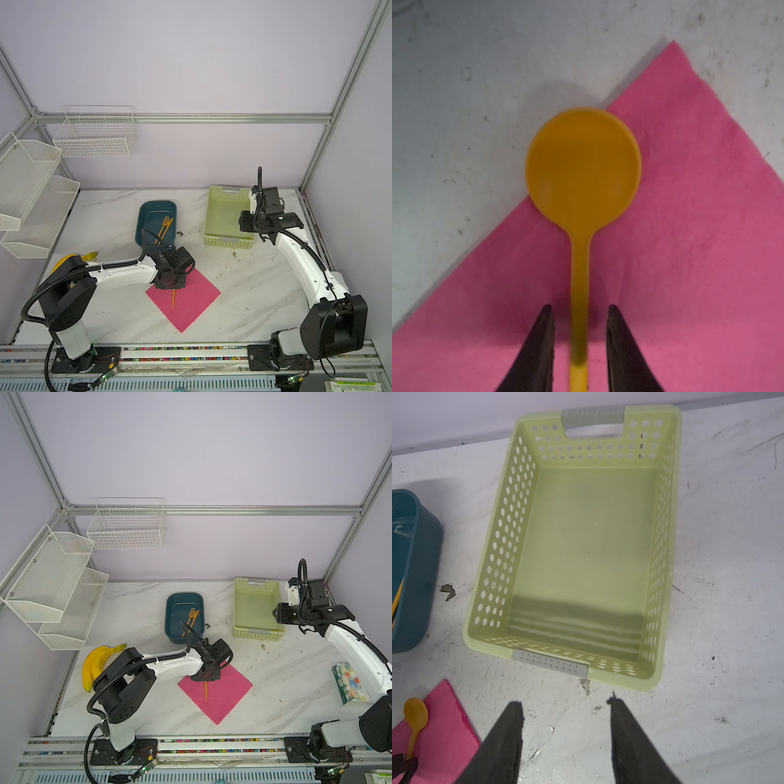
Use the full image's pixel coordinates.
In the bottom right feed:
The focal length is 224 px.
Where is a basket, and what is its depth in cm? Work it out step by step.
Position in the image: (503, 547)
Opposite edges: (559, 670), (591, 438)
Apparent span = √((591 - 559)² + (670 - 438)²) = 234 px
Physical span ≈ 28.9 cm
Depth = focal length · physical span / apparent span = 224 · 28.9 / 234 = 27.7 cm
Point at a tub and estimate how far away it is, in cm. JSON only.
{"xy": [428, 536], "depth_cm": 35.4}
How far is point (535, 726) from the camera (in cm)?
29.1
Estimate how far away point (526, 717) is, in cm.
29.6
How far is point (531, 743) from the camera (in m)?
0.29
